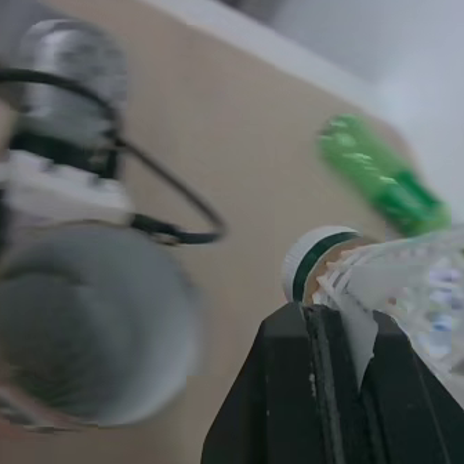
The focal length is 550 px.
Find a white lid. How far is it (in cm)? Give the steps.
Pixel: (300, 258)
Endpoints: (283, 288), (337, 226)
Size in the image = sqrt((337 - 283)^2 + (288 - 226)^2) = 82 px
Physical size: about 1.8 cm
Distance = focal length * physical size / size in the image = 550 * 1.8 / 82 = 12.1 cm
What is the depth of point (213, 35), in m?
0.712
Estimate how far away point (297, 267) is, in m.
0.120
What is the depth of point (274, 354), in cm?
7.3
